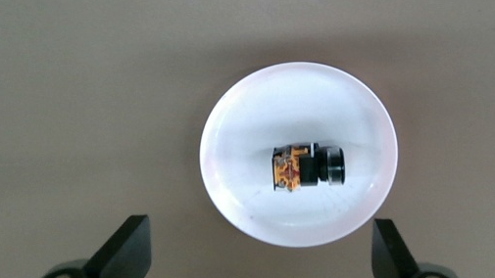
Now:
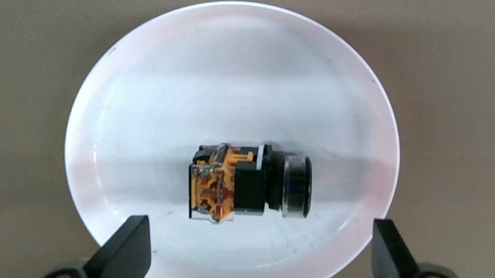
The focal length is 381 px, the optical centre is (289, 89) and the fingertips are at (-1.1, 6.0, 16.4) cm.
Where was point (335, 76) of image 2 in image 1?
[352, 98]
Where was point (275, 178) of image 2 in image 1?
[323, 162]
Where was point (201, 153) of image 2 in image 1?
[276, 151]
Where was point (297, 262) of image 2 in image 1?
[340, 217]
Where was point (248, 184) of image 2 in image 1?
[307, 166]
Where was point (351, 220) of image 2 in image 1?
[372, 187]
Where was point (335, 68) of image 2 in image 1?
[352, 93]
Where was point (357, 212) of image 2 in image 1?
[375, 182]
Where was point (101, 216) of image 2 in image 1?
[220, 196]
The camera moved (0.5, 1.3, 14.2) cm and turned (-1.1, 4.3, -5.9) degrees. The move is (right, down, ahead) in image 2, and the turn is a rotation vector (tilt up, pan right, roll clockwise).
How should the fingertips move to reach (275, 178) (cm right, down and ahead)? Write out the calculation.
Same point in image 1: (323, 162)
Lens distortion: small
With the camera's turn undone = (323, 162) rotated by (1.1, -4.3, 5.9) degrees = (287, 156)
Parallax in y = 156 − 178 = -22 px
Pixels from centre = 156 − 89 = 67 px
Depth = (focal length × move down − pixels from centre × move ahead) ÷ parallax = (381 × 1.3 − 67 × 14.2) ÷ (-22) = (495.3 − 951.4) ÷ (-22) = -456.1 ÷ (-22) = 20.7 cm
Right of the camera = (x − centre x) × depth ÷ focal length = (275 − 289) × 20.7 ÷ 381 = -0.8 cm
Down from the camera = (y − centre y) × depth ÷ focal length = (178 − 89) × 20.7 ÷ 381 = 4.8 cm
From the fingertips = (right, down, depth) − fingertips = (-0.8, 4.8, 20.7) − (-1.1, 6.0, 16.4) = (0.3, -1.2, 4.3) cm
Between the fingers? no
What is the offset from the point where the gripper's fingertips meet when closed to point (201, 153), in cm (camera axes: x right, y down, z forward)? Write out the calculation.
Same point in image 1: (276, 151)
Lens distortion: small
With the camera's turn undone = (276, 151) rotated by (1.1, -4.3, 5.9) degrees = (241, 141)
Parallax in x = 241 − 201 = 40 px
Pixels from centre = 241 − 289 = -48 px
Depth = (focal length × move right − pixels from centre × move ahead) ÷ parallax = (381 × 0.5 − (-48) × 14.2) ÷ 40 = (190.5 − (-681.6)) ÷ 40 = 872.1 ÷ 40 = 21.8 cm
Right of the camera = (x − centre x) × depth ÷ focal length = (201 − 289) × 21.8 ÷ 381 = -5.0 cm
Down from the camera = (y − centre y) × depth ÷ focal length = (153 − 89) × 21.8 ÷ 381 = 3.7 cm
From the fingertips = (right, down, depth) − fingertips = (-5.0, 3.7, 21.8) − (-1.1, 6.0, 16.4) = (-3.9, -2.3, 5.4) cm
Between the fingers? no
